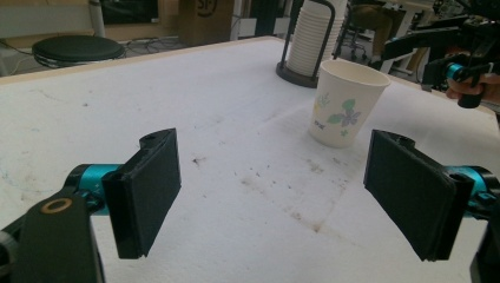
Width of the cup @ (x=353, y=85) please.
Answer:
0.2 feet.
How big is the cup @ (x=353, y=85) along its longest side?
[A] 0.7 feet
[B] 0.3 feet
[C] 0.5 feet
Answer:
B
Order the cup @ (x=353, y=85) and the brown cardboard box @ (x=205, y=14) by distance to the camera: which is closest?
[A] the cup
[B] the brown cardboard box
Answer:
A
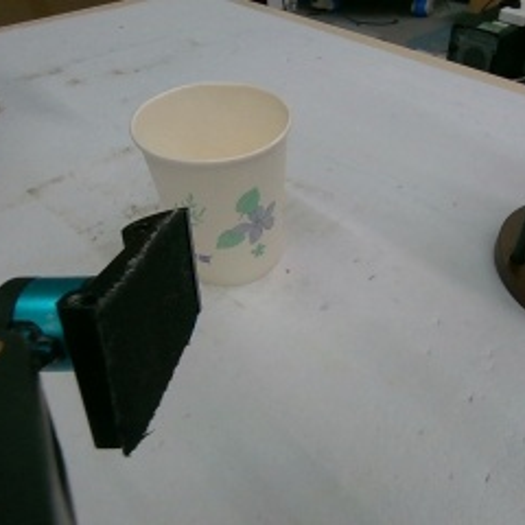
Width of the white paper cup @ (x=208, y=127) please.
[A] 0.3 feet
[B] 0.2 feet
Answer:
B
How big is the white paper cup @ (x=208, y=127) along its longest side?
[A] 0.3 feet
[B] 0.5 feet
Answer:
A
